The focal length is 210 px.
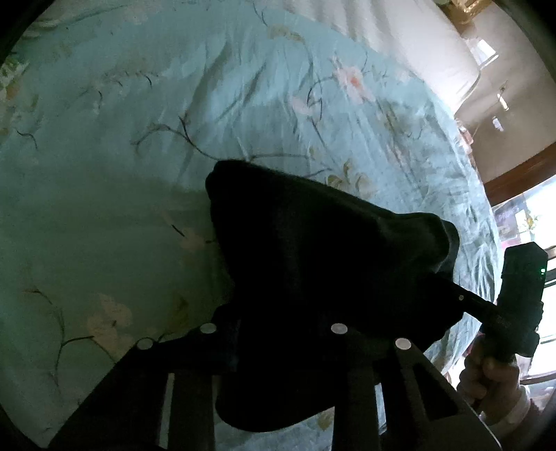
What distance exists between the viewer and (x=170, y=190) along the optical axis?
6.17 inches

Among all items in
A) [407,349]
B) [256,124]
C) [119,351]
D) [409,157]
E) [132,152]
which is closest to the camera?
[407,349]

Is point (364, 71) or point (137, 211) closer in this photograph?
point (137, 211)

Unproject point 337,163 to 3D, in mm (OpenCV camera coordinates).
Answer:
(72, -78, 230)

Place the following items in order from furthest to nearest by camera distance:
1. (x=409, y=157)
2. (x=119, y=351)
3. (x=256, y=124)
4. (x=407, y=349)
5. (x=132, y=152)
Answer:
1. (x=409, y=157)
2. (x=256, y=124)
3. (x=132, y=152)
4. (x=119, y=351)
5. (x=407, y=349)

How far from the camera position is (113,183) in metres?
0.138

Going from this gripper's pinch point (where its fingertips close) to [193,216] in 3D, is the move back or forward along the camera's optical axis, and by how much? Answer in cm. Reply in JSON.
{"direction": "forward", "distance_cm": 2.9}

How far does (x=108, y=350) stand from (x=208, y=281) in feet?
0.334

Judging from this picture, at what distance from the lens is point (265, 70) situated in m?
0.227

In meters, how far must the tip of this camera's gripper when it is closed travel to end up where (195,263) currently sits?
0.063

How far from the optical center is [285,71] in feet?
0.784

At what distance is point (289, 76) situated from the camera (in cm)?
24.0

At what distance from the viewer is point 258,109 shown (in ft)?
0.696

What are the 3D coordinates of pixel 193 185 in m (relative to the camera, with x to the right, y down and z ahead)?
(-0.066, -0.038, 0.165)

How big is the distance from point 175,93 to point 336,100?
0.734ft

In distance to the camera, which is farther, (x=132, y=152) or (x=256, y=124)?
(x=256, y=124)

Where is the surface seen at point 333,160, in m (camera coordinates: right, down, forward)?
(0.067, -0.082, 0.229)

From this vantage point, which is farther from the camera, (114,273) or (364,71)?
(364,71)

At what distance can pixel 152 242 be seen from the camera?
0.467 ft

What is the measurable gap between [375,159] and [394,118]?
0.585ft

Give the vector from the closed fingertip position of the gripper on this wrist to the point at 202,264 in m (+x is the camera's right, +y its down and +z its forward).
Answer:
(-0.054, -0.011, 0.023)

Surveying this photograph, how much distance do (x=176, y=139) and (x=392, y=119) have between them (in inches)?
15.50

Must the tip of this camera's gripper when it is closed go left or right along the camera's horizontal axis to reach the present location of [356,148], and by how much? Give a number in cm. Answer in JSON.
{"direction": "right", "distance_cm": 10.8}

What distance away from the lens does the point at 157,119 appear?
164 millimetres

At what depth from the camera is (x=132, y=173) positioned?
0.479ft

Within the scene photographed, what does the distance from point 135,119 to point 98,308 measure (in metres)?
0.171
